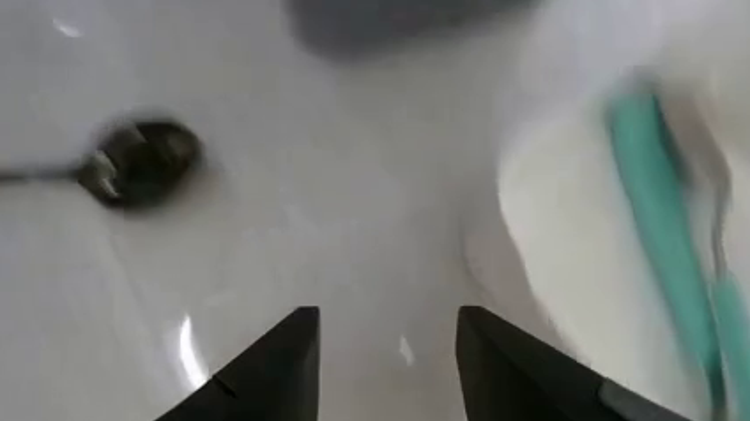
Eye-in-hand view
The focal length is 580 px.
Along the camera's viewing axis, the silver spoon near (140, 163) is 23 cm out.
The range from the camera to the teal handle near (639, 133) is 24 cm.
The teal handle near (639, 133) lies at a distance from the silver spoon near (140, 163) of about 20 cm.
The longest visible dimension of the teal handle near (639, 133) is 11 cm.
